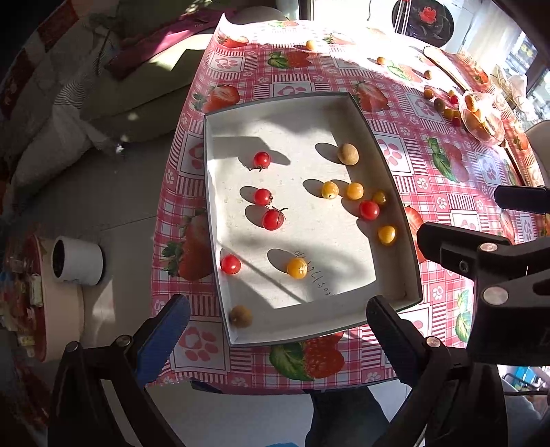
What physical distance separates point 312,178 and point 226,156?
119mm

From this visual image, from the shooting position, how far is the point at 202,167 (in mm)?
268

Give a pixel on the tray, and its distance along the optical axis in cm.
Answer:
[406,241], 20.8 cm

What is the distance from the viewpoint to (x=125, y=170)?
3.256ft

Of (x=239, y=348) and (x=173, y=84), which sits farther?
(x=173, y=84)

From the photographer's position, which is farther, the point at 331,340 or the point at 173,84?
the point at 173,84

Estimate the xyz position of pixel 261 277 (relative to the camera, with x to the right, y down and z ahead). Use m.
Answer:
(-0.017, 0.047, 0.233)

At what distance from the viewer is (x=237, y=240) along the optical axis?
244 mm

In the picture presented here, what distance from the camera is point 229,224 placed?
248 mm

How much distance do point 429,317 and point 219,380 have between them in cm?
27.7

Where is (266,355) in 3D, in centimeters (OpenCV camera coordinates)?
(-1.2, 13.8, 21.6)

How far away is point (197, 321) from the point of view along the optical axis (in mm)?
227

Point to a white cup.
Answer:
(77,261)

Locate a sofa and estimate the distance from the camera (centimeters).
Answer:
(144, 79), 53.1 centimeters

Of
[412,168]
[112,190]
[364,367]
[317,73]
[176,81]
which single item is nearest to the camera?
[364,367]

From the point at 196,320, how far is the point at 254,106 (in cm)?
29.1

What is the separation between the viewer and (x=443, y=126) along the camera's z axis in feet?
0.874

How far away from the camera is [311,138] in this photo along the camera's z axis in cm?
26.7

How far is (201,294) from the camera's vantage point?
23.4 cm

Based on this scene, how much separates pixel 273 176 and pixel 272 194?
0.077 feet
